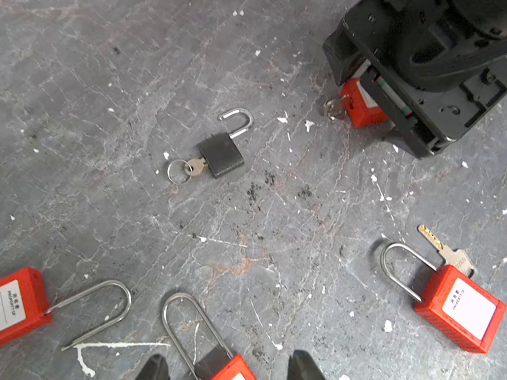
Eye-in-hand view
Which of the two, the red padlock at pixel (463, 311) or the key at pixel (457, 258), is closer to the gripper's fingertips right now?
the red padlock
Looking at the picture, would you say the red padlock at pixel (463, 311) is left or right of the small black padlock at pixel (220, 153)?
right
Down or up in the picture: which way must the red padlock at pixel (463, 311) go to end up at the small black padlock at pixel (220, 153)?
up
